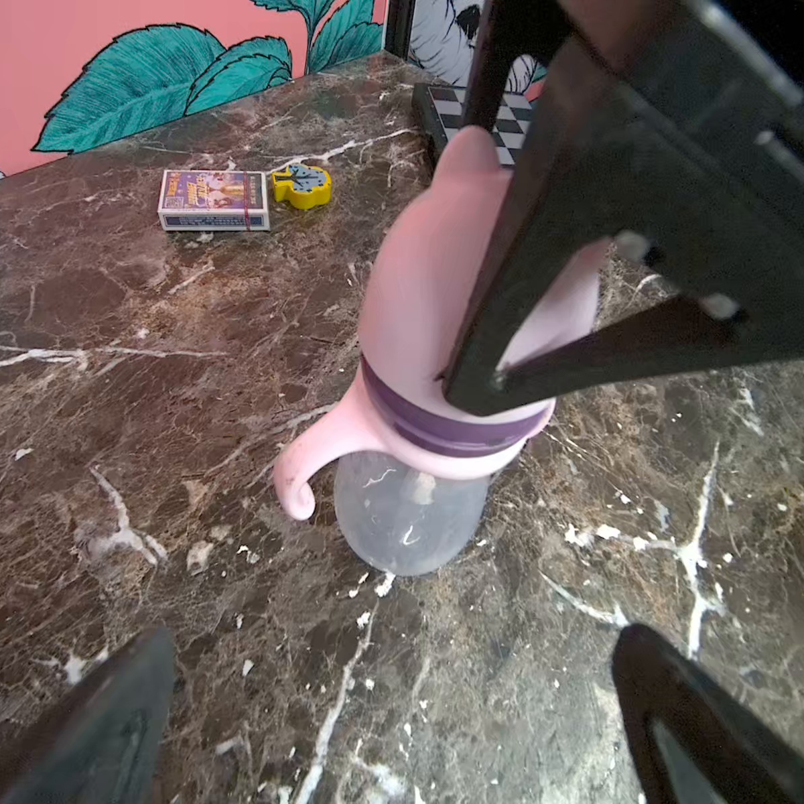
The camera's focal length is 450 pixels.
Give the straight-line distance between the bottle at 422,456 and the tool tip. About 0.063 m.
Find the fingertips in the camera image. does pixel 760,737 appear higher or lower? Lower.
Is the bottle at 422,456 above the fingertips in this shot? Yes.
